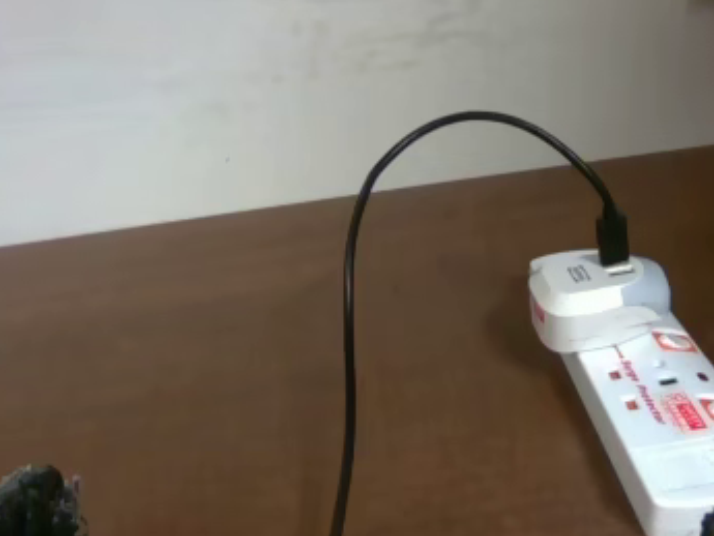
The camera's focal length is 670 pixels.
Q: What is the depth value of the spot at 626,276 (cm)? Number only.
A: 34.2
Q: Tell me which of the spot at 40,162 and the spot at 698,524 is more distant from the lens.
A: spot at 40,162
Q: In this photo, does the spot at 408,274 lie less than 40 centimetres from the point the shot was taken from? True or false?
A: false
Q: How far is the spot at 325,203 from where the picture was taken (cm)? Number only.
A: 62.4
